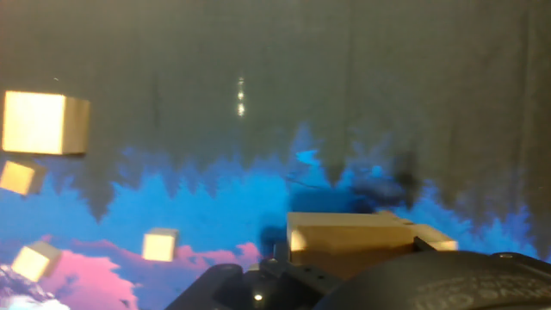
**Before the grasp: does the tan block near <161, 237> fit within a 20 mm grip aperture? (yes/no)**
No

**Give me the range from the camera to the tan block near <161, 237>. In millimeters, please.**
438

